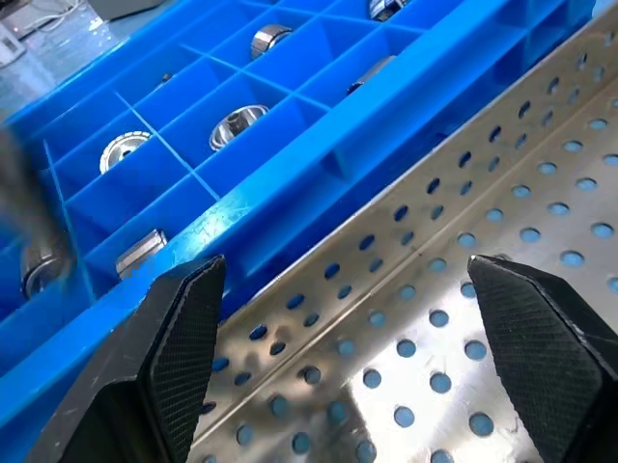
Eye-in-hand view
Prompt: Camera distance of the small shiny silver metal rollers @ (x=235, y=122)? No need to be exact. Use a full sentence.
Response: Relative to the camera, the small shiny silver metal rollers @ (x=235, y=122) sits at a depth of 174 millimeters.

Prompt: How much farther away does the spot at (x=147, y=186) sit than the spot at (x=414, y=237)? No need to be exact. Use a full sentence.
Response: Relative to the spot at (x=414, y=237), the spot at (x=147, y=186) is further back by 50 millimeters.

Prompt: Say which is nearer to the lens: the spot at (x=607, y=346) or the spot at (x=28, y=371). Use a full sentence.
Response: Of the spot at (x=28, y=371) and the spot at (x=607, y=346), the one nearer the lens is the spot at (x=607, y=346).

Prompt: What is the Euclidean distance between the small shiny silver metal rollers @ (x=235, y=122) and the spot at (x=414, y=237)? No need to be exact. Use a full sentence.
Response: Measured point to point, the small shiny silver metal rollers @ (x=235, y=122) and the spot at (x=414, y=237) are 95 millimeters apart.

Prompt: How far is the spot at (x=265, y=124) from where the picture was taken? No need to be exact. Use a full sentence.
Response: The spot at (x=265, y=124) has a depth from the camera of 154 millimeters.

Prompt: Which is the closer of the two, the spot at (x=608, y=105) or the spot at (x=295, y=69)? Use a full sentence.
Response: Of the spot at (x=295, y=69) and the spot at (x=608, y=105), the one nearer the lens is the spot at (x=608, y=105).

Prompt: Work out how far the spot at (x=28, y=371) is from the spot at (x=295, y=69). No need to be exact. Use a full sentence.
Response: The straight-line distance between the spot at (x=28, y=371) and the spot at (x=295, y=69) is 176 millimeters.

